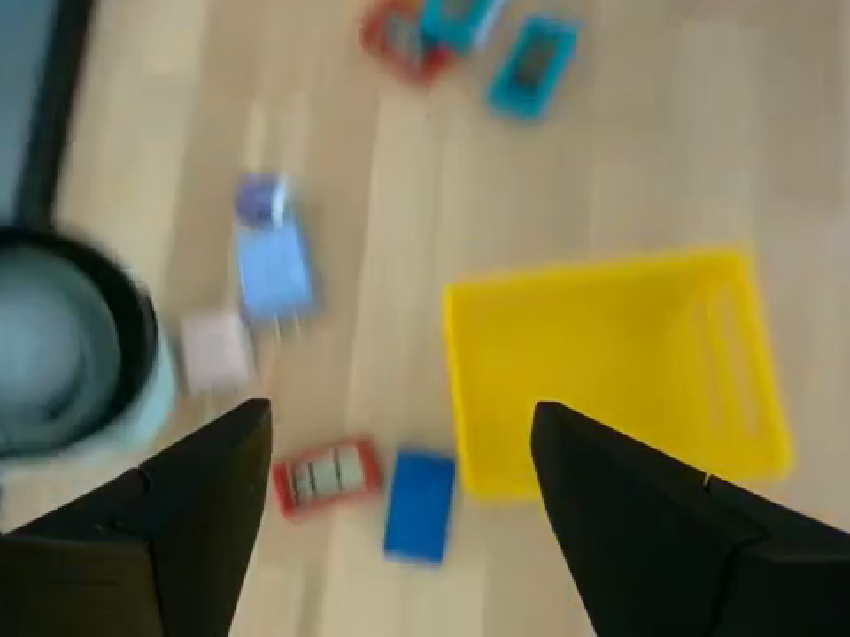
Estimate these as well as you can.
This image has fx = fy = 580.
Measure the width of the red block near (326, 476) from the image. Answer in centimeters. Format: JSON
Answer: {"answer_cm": 3.5}
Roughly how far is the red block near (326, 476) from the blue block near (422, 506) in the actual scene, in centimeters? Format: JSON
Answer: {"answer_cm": 6.0}
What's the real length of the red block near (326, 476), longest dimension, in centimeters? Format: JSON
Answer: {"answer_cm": 6.8}
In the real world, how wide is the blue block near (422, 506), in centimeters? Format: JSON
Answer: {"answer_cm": 3.5}
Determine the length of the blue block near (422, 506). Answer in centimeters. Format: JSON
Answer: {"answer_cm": 6.2}
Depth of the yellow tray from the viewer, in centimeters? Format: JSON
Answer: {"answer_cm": 33.9}
